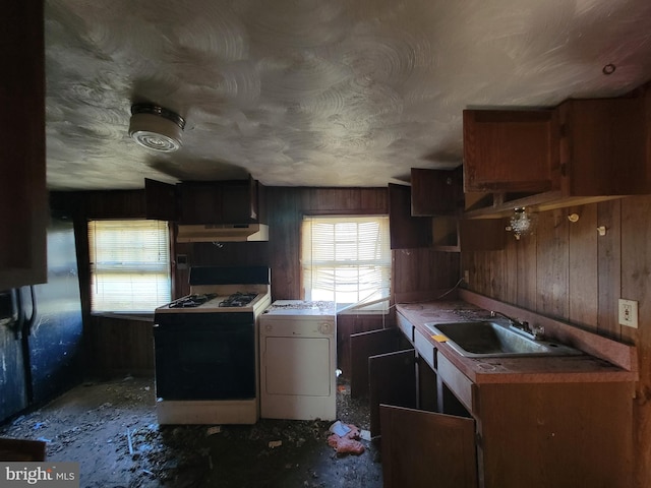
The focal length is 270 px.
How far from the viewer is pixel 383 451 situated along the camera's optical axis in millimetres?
1420

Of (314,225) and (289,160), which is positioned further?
(314,225)

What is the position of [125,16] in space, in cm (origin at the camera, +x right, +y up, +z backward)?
(-53, 60, -72)

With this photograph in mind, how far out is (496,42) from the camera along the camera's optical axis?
814 millimetres

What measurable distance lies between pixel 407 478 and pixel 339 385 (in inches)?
54.9

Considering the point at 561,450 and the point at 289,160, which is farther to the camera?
the point at 289,160

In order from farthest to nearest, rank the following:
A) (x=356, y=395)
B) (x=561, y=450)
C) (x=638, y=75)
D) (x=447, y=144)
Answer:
(x=356, y=395), (x=447, y=144), (x=561, y=450), (x=638, y=75)

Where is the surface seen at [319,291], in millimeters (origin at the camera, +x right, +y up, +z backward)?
(-60, -508, -2947)

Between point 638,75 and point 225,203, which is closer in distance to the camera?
point 638,75

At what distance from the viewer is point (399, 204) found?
2.42m

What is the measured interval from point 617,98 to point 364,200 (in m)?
1.95

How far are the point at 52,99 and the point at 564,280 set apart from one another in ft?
8.56

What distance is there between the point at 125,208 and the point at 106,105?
2.23 metres

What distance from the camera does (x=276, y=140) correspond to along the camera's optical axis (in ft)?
5.27

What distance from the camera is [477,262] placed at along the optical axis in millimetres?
2506

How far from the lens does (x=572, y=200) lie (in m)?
1.27

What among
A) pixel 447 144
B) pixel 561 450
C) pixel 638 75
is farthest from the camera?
pixel 447 144

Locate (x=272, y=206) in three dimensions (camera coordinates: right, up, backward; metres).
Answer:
(-0.57, 0.40, -2.93)

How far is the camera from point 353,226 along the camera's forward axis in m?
2.92

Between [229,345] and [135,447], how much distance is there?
0.94 metres

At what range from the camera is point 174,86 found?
1041 millimetres

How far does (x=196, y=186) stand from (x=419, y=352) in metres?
2.34

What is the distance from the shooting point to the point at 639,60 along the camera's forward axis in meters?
0.91
